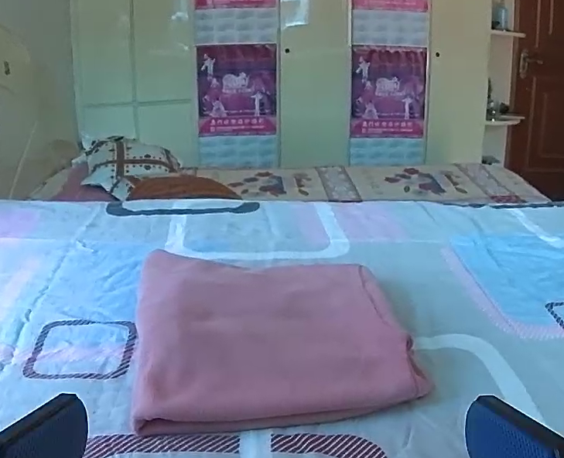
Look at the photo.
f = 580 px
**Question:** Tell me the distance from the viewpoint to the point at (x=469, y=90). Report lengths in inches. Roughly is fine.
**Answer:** 115 inches

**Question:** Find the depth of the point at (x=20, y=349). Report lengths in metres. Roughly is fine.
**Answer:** 0.54 metres

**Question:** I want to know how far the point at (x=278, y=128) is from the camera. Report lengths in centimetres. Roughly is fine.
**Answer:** 289 centimetres

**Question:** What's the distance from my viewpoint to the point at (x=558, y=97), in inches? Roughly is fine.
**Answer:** 135 inches

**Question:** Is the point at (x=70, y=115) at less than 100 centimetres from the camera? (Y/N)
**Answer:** N

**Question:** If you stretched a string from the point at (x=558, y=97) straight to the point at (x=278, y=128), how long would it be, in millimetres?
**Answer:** 1929 millimetres

